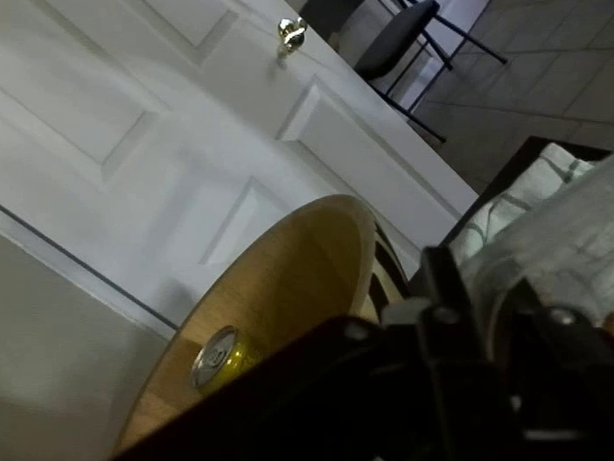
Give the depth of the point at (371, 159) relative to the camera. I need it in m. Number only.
1.51

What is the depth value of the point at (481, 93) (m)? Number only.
3.01

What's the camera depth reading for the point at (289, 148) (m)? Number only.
1.36

